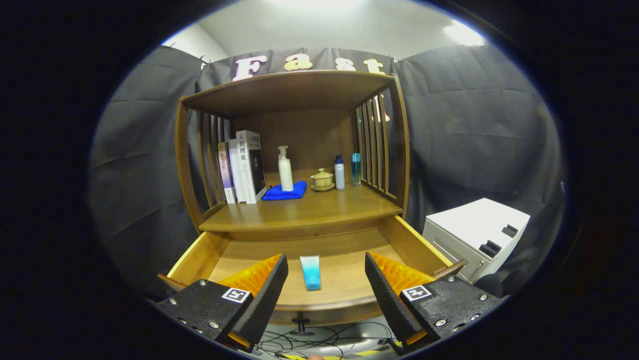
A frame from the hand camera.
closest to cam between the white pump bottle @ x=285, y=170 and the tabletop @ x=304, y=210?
The tabletop

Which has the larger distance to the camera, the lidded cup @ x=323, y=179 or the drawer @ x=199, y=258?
The lidded cup

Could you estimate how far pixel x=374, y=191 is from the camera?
Roughly 0.535 metres

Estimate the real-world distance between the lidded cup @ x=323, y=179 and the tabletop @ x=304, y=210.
Roughly 0.180 metres

